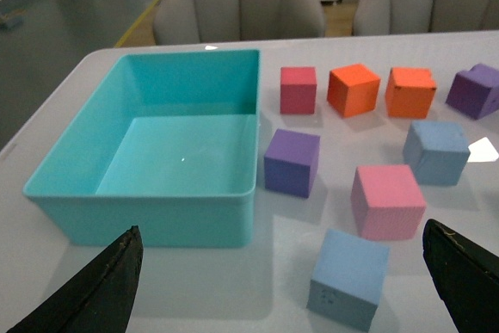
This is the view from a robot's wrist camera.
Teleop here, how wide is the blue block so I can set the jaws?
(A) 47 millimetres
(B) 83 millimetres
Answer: B
